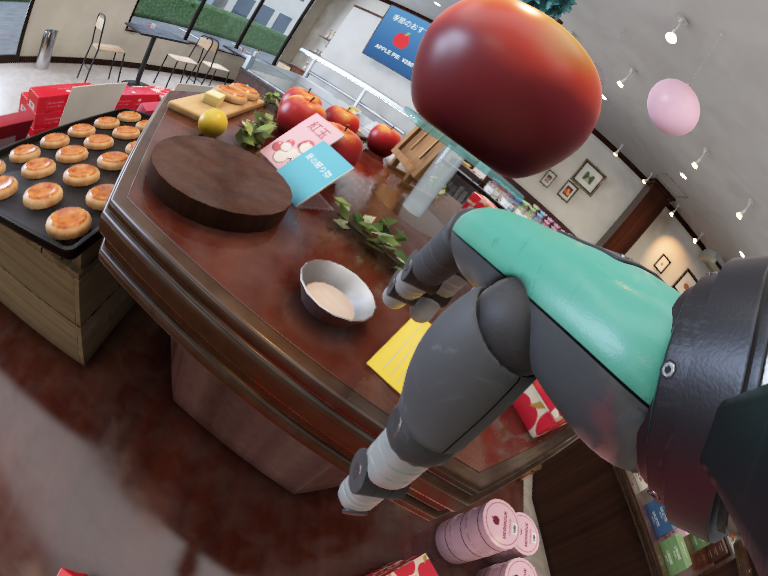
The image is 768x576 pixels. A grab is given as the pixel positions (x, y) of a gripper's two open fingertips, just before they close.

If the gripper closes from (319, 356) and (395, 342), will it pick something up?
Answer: No

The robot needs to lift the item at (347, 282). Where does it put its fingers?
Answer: [[289, 272], [371, 328]]

